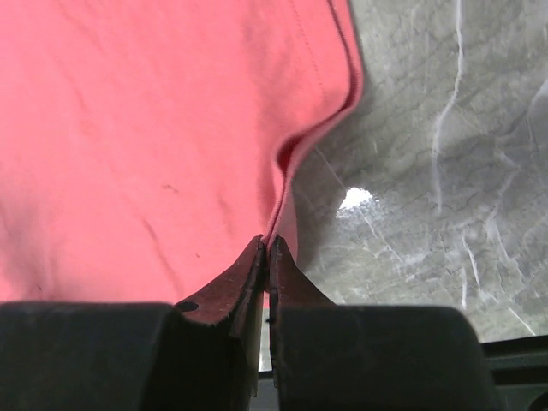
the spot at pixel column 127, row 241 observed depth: 27.8 cm
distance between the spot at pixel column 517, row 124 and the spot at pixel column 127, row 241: 27.3 cm
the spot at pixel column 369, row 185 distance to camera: 16.9 cm
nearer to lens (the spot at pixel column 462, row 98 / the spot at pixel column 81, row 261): The spot at pixel column 462, row 98
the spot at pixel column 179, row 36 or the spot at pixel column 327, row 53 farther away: The spot at pixel column 179, row 36
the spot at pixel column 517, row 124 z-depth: 13.2 cm
